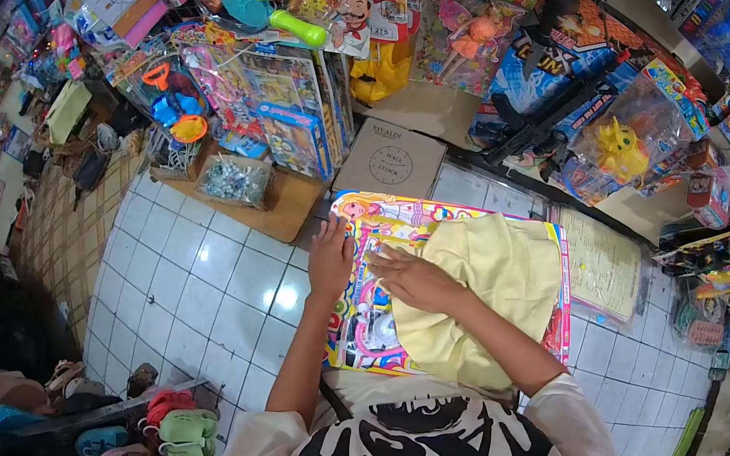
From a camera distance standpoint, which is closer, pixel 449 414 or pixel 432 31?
pixel 449 414

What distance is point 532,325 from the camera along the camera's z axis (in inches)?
15.76

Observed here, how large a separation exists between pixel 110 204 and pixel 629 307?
260.8 cm

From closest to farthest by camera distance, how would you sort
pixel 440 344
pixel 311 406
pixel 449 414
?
1. pixel 449 414
2. pixel 311 406
3. pixel 440 344

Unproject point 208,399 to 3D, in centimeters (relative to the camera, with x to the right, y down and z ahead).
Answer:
(-61.2, 63.3, 87.2)

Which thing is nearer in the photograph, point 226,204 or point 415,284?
point 415,284

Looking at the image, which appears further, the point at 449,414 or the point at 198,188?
the point at 198,188

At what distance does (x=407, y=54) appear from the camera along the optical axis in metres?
0.683

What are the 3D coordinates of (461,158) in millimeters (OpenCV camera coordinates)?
(373, -278, 1099)

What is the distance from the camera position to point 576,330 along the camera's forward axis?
904 mm

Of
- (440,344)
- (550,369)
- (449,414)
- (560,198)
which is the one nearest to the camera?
(449,414)

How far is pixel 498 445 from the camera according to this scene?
7.58 inches

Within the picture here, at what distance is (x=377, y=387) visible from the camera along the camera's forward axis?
0.391 m

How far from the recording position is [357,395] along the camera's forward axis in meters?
0.384

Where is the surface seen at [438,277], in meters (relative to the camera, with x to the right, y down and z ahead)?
(0.103, 0.068, 0.400)

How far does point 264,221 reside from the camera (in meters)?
0.948

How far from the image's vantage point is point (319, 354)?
0.389 meters

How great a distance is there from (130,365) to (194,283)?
576mm

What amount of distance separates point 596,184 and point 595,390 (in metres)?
0.864

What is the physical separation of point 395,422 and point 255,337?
83.9 cm

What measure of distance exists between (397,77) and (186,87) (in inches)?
24.57

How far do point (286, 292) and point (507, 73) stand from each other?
947 millimetres

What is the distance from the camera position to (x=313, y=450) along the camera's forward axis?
21.6 cm
